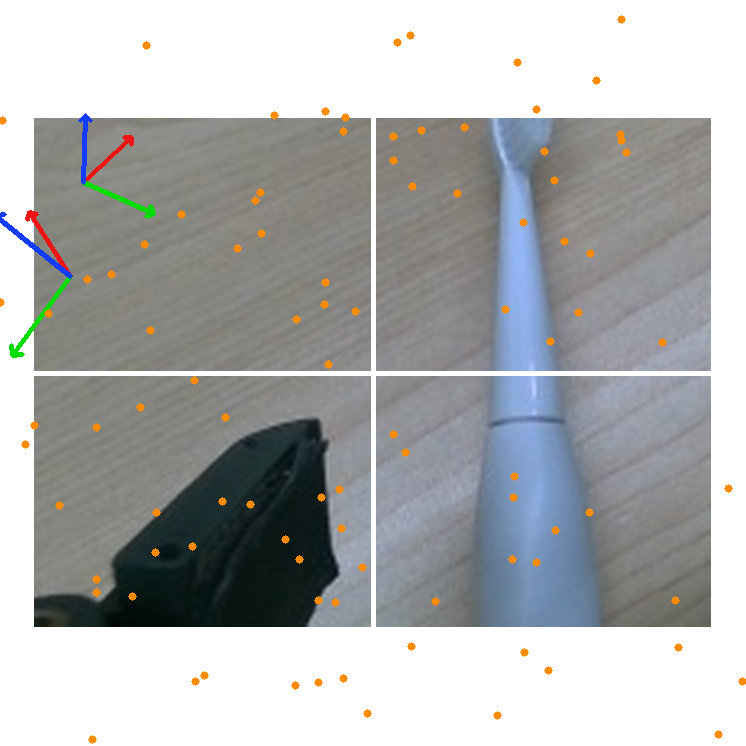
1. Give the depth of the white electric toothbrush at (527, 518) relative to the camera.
About 0.127 metres.
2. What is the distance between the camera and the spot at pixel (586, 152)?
Around 0.165 metres.
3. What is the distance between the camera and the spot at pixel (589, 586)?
Its depth is about 0.123 metres.
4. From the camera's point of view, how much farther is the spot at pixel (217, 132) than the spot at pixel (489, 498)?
The gap is 0.059 metres.
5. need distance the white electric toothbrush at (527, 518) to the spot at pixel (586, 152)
~0.092 metres
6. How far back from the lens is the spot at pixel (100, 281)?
0.188 metres.
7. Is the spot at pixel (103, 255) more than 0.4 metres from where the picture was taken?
no
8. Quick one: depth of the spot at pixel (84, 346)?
The camera is 0.184 metres from the spot at pixel (84, 346).
